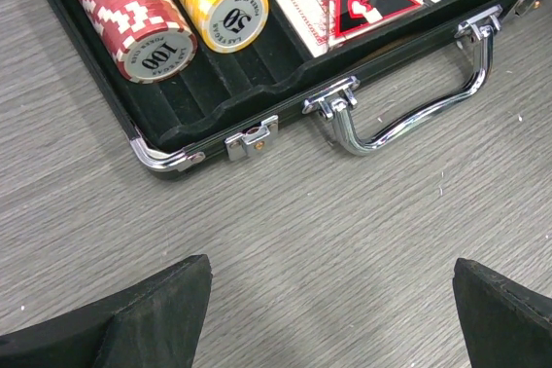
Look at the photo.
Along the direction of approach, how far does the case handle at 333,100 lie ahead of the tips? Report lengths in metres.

It's 0.10 m.

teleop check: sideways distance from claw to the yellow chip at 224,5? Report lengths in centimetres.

Approximately 5 cm left.

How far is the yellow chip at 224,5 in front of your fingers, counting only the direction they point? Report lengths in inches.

Looks like 5 in.

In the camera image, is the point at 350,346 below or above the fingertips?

The point at 350,346 appears below the fingertips in the camera image.

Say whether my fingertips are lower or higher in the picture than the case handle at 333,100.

The fingertips are lower in the picture.

